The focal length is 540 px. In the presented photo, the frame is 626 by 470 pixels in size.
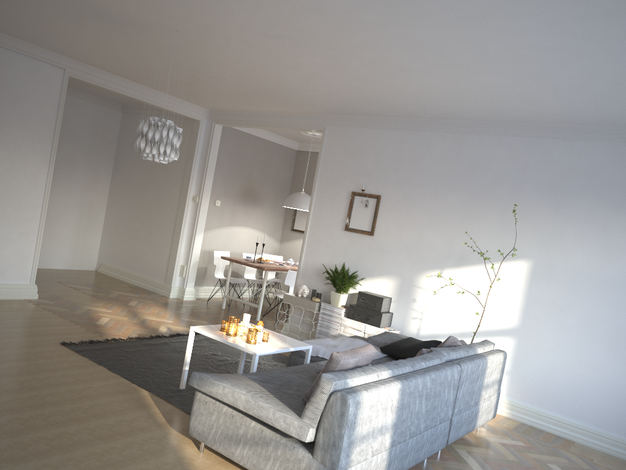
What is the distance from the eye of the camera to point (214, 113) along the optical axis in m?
7.80

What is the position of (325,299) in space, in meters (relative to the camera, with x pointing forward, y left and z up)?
(6.49, -0.15, -0.67)

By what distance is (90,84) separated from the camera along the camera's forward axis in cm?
650

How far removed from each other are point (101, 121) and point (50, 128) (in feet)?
8.86

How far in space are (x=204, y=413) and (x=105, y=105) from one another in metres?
6.96

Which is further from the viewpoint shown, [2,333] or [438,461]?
[2,333]

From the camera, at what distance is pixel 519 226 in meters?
5.24

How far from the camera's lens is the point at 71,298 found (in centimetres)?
669

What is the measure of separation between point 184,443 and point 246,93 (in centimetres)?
416

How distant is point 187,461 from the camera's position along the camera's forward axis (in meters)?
3.12

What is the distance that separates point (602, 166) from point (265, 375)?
139 inches

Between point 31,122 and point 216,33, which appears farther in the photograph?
point 31,122

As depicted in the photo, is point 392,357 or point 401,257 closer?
point 392,357

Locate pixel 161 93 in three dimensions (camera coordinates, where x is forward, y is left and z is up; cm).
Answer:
(715, 199, 197)

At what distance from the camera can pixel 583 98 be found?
4.13 metres

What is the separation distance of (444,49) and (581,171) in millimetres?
2127

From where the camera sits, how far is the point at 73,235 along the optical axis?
28.5 feet

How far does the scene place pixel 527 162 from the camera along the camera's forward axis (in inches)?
206

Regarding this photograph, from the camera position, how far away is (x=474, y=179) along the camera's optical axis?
5.54 m

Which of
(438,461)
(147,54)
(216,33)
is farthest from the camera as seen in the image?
(147,54)

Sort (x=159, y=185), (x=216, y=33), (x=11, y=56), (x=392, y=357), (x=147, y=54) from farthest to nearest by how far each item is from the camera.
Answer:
1. (x=159, y=185)
2. (x=11, y=56)
3. (x=147, y=54)
4. (x=392, y=357)
5. (x=216, y=33)

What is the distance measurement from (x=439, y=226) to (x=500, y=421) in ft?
6.56

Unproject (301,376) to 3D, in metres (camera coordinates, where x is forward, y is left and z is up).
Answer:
(3.66, 0.08, -0.89)
